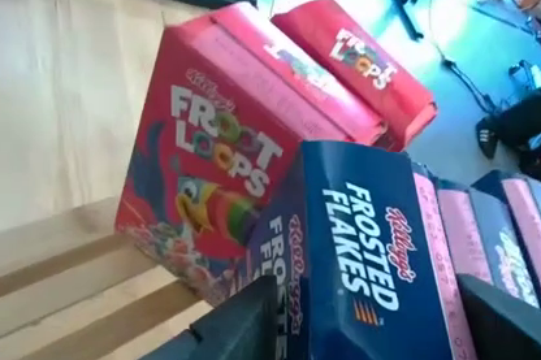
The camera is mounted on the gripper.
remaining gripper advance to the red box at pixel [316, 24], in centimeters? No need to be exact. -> around 8 cm
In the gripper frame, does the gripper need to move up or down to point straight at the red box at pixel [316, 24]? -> up
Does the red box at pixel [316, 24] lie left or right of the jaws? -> left
